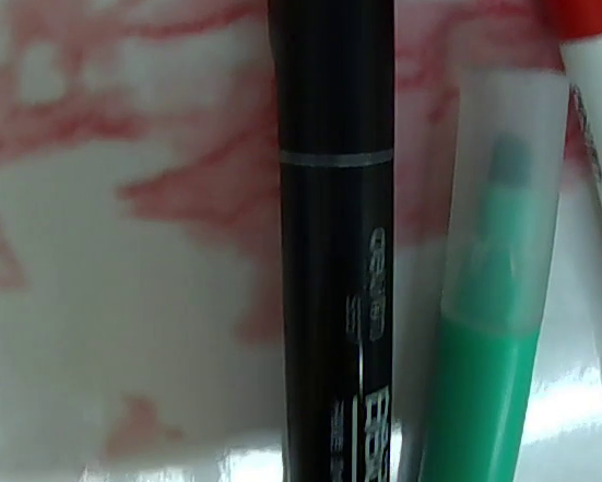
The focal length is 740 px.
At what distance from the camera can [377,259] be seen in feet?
0.31

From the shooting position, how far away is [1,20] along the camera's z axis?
0.301 ft

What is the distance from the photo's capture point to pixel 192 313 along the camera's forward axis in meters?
0.11

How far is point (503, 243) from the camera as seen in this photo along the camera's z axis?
98 mm

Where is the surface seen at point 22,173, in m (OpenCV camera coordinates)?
(-0.039, -0.009, 0.098)

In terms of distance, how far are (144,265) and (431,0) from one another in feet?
0.18

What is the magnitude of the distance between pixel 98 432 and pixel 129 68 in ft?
0.18

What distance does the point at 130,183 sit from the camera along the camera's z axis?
10.0 cm

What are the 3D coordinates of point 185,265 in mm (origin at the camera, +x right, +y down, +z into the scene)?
(-16, 4, 104)

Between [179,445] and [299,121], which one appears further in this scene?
[179,445]

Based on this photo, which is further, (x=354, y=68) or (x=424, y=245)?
(x=424, y=245)

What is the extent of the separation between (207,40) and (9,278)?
0.04m

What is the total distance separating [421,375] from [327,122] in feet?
0.15

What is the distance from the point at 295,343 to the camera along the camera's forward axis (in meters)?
0.10

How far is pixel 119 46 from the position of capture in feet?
0.31

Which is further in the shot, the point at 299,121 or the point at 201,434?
the point at 201,434

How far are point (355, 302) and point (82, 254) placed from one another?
1.54 inches

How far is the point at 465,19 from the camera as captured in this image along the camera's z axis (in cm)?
9.9

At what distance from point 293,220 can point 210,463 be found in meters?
0.04

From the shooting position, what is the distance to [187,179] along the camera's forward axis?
0.330 ft

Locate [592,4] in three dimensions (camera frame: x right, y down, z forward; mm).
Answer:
(38, -30, 87)
